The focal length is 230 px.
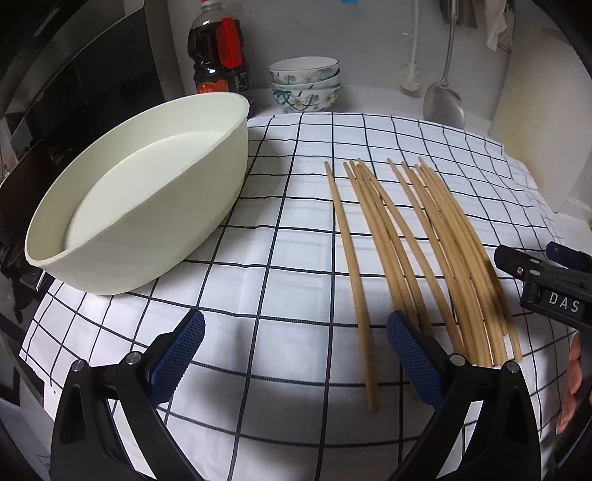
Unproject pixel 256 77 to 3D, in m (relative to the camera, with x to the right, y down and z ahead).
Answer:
(-0.079, -0.340, 0.355)

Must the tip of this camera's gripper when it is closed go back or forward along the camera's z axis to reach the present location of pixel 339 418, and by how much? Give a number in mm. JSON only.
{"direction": "back", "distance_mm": 31}

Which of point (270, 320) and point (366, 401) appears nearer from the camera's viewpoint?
point (366, 401)

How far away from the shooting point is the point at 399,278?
152 millimetres

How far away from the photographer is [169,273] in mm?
164

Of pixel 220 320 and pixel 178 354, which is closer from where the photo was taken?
pixel 178 354

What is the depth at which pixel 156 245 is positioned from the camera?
4.90 inches

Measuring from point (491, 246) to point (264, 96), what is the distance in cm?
44.7

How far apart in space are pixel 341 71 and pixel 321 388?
48.5 cm

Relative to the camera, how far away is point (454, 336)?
12.1 centimetres

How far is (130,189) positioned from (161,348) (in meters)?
0.23

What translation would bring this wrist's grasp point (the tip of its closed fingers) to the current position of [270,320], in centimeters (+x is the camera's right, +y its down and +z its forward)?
(-1.6, 1.2, 0.9)

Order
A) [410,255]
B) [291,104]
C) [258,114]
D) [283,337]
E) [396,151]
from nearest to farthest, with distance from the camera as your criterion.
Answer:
1. [283,337]
2. [410,255]
3. [396,151]
4. [291,104]
5. [258,114]

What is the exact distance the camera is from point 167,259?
0.467 feet

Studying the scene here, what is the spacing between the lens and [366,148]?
266mm

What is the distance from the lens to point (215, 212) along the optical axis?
6.44 inches

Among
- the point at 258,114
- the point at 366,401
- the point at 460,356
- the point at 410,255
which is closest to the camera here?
the point at 460,356

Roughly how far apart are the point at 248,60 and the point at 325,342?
1.574ft

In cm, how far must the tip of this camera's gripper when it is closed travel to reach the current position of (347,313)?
3.7

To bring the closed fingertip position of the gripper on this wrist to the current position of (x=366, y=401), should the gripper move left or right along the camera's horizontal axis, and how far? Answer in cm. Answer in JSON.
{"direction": "right", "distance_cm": 4.1}

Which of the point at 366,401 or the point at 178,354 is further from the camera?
the point at 366,401

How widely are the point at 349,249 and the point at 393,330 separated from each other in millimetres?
81

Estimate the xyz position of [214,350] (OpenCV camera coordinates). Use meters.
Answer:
(-0.052, 0.066, 0.127)

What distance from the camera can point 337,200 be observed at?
0.20 meters

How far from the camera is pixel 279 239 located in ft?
0.59

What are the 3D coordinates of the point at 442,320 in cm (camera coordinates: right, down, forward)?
(10.4, 5.2, 13.1)

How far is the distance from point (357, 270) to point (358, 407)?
0.10 meters
